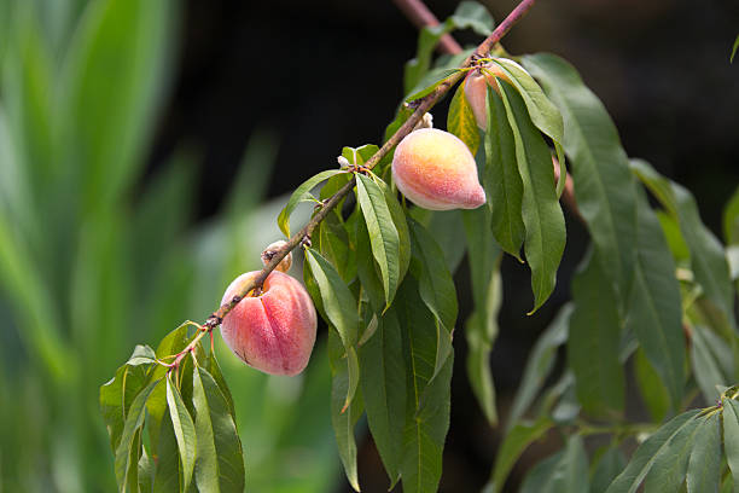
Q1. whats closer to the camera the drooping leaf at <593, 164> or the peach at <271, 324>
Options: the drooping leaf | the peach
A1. the peach

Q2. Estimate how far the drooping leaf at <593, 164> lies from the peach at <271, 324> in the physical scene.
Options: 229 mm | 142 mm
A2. 229 mm

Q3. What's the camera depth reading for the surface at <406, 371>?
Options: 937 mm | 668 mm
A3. 668 mm

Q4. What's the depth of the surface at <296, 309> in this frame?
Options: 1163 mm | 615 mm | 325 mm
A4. 615 mm

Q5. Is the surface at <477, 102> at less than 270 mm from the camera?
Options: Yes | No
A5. No

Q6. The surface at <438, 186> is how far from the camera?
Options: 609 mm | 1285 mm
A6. 609 mm

